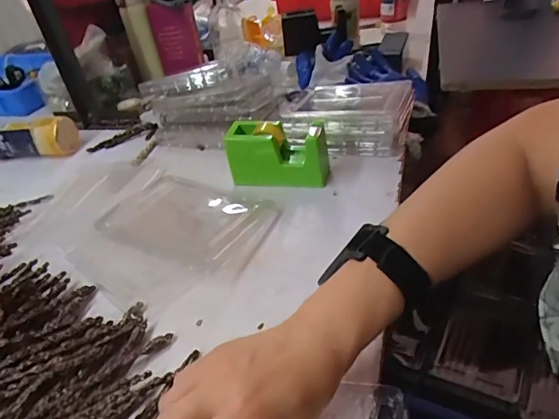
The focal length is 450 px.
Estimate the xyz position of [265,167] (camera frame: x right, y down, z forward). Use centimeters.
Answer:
(-1.9, -5.6, 60.7)

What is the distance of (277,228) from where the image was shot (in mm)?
536

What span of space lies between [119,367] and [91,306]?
0.111 m

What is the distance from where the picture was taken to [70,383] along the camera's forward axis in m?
0.394

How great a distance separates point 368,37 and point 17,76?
86.5 centimetres

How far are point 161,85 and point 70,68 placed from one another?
159 millimetres

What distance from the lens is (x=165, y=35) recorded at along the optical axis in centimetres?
91.6

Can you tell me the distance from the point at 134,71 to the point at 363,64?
1.615 feet

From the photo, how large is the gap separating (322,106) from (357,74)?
159 mm

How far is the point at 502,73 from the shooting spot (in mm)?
1131

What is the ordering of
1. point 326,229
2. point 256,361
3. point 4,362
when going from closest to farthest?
1. point 256,361
2. point 4,362
3. point 326,229

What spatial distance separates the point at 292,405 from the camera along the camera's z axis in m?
0.283

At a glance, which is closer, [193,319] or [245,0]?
[193,319]

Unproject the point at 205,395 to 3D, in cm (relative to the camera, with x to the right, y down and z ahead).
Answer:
(-4.6, 11.7, 28.7)

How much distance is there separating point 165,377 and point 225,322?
3.08 inches

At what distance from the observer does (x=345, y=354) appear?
0.310 metres

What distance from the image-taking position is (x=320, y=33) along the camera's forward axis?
0.890 metres

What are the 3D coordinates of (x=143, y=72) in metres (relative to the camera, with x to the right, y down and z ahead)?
(-0.293, -0.295, 0.981)

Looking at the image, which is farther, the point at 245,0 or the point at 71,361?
the point at 245,0

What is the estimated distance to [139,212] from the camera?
562mm

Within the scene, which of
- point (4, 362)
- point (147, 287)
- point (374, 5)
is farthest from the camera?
point (374, 5)

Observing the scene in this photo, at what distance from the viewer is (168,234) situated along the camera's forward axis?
527mm

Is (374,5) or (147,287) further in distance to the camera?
(374,5)
